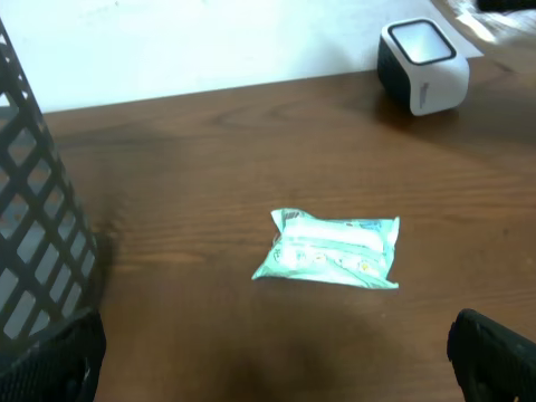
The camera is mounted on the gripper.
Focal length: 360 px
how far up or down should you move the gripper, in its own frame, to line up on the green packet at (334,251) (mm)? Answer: The up/down move of the end effector in its own frame that lines it up with the green packet at (334,251) is 108 millimeters down.
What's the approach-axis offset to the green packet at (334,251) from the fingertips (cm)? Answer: It's 19.7 centimeters.
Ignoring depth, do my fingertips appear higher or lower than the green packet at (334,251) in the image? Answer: In the image, the fingertips appear lower than the green packet at (334,251).
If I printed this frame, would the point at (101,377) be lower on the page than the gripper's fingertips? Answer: Yes.
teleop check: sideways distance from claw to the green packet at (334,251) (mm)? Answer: Roughly 52 millimeters right for the green packet at (334,251).
